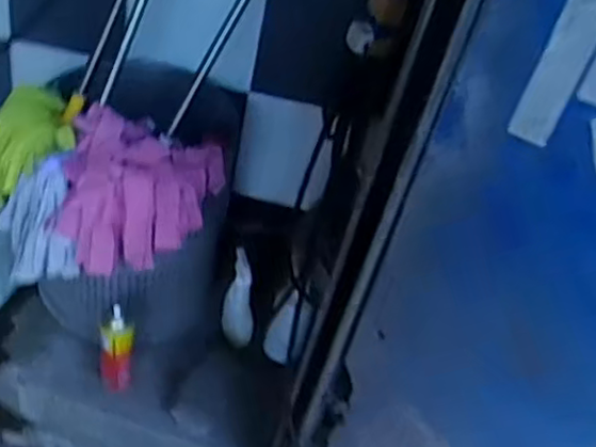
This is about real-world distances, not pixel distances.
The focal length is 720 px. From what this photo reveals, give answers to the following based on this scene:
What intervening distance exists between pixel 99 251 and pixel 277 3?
2.107ft

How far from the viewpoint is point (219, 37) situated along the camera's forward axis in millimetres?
1398

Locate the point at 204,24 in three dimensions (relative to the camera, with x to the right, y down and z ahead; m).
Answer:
(-0.184, -0.390, 1.389)

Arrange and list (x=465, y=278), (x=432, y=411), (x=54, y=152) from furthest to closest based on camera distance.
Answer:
(x=54, y=152)
(x=432, y=411)
(x=465, y=278)

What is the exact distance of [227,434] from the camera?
5.254 feet

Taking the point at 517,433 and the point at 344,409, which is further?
the point at 344,409

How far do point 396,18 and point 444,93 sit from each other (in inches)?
13.63

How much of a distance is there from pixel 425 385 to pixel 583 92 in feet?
1.623

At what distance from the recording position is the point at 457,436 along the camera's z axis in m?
1.103

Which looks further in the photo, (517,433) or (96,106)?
(96,106)

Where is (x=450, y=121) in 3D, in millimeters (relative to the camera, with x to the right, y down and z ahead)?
(154, -112, 838)

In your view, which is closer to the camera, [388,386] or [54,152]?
[388,386]

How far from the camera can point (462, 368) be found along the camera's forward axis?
41.57 inches

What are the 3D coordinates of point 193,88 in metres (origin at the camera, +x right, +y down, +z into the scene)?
(-0.205, -0.265, 1.391)

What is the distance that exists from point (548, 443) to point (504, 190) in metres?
0.379

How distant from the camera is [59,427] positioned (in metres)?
1.567

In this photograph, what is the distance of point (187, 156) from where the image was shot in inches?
56.33

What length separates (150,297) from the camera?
1.562 m

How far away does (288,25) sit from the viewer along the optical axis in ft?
5.078

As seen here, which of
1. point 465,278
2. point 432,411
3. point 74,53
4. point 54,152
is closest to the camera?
point 465,278

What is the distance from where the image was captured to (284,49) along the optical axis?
1.600 metres

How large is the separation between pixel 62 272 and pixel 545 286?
94.6 centimetres

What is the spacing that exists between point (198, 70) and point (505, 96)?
2.398 feet
